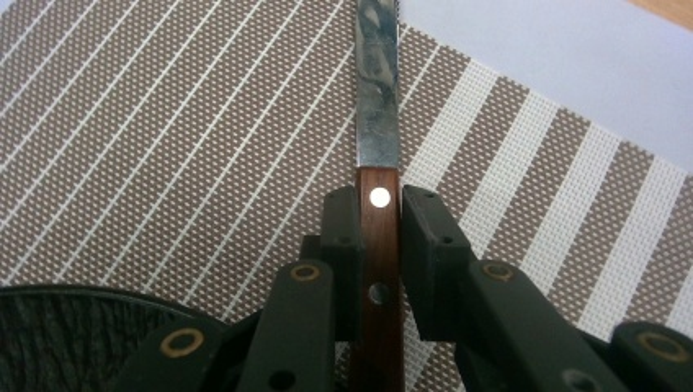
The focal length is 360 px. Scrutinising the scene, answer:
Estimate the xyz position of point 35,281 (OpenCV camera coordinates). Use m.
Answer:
(-0.095, 0.026, 0.108)

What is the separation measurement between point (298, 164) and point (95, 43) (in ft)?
0.28

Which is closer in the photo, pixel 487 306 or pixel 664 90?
pixel 487 306

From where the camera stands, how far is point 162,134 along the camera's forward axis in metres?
0.12

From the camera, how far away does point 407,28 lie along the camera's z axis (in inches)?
4.88

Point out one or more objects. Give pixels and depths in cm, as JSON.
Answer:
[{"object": "knife", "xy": [376, 164], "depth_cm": 9.1}, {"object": "striped brown placemat", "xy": [164, 123], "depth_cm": 11.7}]

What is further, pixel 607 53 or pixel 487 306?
pixel 607 53

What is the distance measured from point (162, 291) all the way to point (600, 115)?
0.15 meters

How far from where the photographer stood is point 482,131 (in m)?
0.12

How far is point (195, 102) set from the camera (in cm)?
11.8

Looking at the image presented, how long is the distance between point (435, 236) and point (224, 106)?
83mm

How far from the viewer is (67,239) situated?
0.361ft

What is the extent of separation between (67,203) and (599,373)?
14.0cm

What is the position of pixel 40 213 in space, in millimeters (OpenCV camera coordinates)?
(-97, 6, 112)

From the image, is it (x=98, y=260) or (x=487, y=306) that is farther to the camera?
(x=98, y=260)

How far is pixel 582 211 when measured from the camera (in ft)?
0.37

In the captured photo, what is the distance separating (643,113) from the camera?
11.9 cm

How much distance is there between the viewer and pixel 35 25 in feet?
0.41
